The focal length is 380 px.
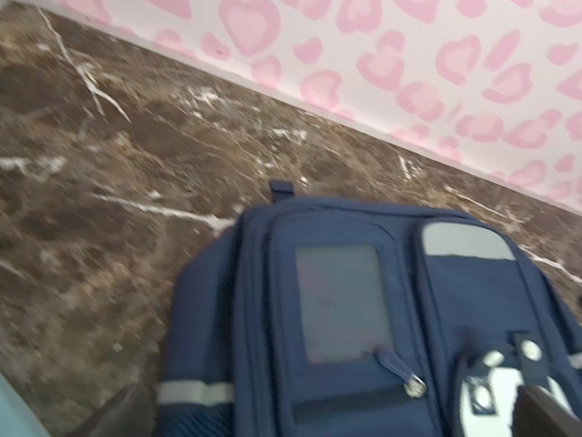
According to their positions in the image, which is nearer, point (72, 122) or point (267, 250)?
point (267, 250)

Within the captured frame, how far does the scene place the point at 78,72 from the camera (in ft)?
1.288

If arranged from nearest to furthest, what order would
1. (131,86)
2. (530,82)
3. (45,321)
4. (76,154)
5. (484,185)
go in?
(45,321)
(76,154)
(131,86)
(530,82)
(484,185)

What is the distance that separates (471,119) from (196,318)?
1.541ft

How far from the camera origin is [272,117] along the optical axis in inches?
17.97

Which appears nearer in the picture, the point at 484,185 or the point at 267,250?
the point at 267,250

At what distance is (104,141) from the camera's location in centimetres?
35.8

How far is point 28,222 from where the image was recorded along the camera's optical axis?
0.298m

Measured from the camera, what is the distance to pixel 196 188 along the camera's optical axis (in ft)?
1.195

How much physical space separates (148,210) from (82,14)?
266 mm

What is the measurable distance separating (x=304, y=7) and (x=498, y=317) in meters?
0.376

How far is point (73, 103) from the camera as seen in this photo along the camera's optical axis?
36.8 centimetres

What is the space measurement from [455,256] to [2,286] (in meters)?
0.347

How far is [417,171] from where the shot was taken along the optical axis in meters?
0.502

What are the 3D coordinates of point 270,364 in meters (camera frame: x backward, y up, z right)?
(-0.245, -0.085, -0.012)

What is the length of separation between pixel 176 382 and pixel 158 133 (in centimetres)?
23.4

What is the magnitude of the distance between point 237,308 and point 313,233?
0.081 meters

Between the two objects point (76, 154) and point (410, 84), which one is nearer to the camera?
point (76, 154)

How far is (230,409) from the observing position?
23.9 centimetres

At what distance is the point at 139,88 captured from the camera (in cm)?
40.8

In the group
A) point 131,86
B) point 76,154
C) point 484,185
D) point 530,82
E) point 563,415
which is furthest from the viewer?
point 484,185

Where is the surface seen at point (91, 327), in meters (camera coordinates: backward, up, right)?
(-0.275, -0.068, -0.133)

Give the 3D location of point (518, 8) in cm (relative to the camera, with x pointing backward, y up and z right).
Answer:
(-40.9, 23.4, 27.2)
